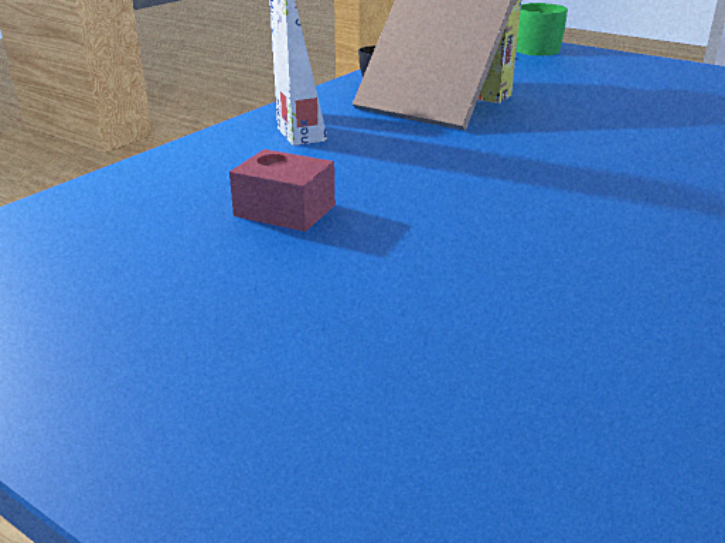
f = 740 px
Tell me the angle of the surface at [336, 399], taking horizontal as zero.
~0°
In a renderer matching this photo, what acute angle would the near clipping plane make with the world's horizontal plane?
~59°
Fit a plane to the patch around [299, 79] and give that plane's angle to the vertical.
~0°
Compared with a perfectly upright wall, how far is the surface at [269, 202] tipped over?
~0°
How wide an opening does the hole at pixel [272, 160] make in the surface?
~2.6 centimetres
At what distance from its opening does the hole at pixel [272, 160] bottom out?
~0.5 centimetres
